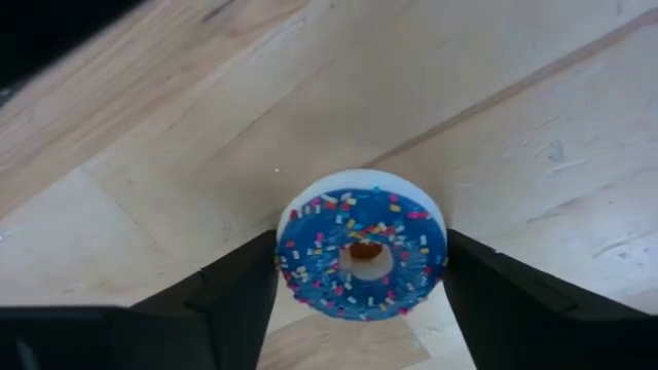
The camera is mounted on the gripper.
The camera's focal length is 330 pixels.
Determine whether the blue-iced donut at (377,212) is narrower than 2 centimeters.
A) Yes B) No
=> B)
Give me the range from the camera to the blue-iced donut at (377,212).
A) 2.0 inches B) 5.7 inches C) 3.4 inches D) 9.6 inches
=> C)
